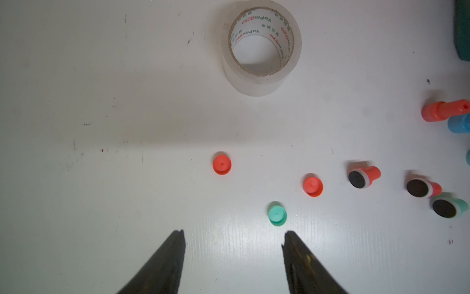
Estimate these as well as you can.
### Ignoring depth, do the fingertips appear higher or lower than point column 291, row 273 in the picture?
Higher.

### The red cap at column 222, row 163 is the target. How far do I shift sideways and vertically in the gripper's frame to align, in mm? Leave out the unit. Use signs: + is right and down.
-16, 38

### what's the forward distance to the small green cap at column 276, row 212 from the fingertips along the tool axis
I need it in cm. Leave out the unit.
10.7

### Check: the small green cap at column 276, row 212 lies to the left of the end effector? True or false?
False.

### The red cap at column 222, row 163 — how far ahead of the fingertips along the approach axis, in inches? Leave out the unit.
5.4

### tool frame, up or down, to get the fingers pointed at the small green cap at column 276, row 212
down

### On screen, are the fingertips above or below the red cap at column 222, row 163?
Below.

